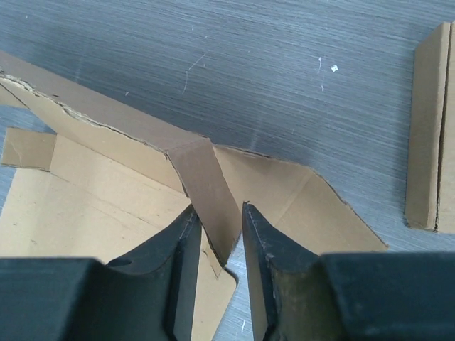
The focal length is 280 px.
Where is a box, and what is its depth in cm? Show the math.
Location: (430, 191)
Endpoints: (430, 35), (430, 229)
Apparent span = 229 - 35 = 194 px
Real span ≈ 17.8 cm
Depth = focal length · real span / apparent span = 280 · 17.8 / 194 = 25.7 cm
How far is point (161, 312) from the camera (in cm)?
6.4
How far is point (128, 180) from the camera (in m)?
0.377
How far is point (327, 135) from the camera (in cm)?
31.8
